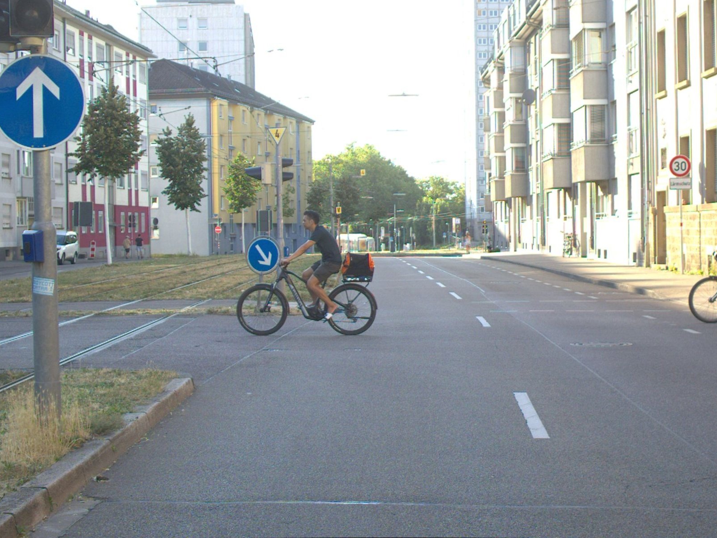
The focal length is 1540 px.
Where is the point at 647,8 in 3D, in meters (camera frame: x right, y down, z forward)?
(9.56, -8.55, 50.64)

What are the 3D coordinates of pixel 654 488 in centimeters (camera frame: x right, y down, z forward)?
(175, 130, 910)

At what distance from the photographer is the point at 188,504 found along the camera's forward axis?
8512 millimetres

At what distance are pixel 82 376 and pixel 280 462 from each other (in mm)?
4992

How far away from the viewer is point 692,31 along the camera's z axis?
43.4 meters

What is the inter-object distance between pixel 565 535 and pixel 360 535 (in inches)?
41.7

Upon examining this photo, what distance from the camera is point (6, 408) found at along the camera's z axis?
12.2 m

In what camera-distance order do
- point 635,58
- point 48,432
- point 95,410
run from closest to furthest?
1. point 48,432
2. point 95,410
3. point 635,58

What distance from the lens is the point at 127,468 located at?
9.61m

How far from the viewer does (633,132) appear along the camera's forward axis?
173 ft

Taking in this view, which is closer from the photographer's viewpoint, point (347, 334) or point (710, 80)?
point (347, 334)

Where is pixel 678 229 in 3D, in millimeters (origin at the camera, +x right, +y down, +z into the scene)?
(9817, -1212, 46972)

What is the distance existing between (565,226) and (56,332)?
54.2m

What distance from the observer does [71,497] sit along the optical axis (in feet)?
27.4

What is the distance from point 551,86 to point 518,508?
237 ft

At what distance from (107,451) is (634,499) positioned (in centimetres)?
329

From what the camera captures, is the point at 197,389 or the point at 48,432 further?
the point at 197,389

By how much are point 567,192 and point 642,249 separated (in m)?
20.5

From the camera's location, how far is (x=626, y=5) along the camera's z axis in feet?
178

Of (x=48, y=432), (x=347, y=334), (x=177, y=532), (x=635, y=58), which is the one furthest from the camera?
(x=635, y=58)

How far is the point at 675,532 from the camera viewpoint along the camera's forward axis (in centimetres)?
781

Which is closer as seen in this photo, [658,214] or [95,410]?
[95,410]

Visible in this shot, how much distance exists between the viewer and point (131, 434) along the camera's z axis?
1003cm
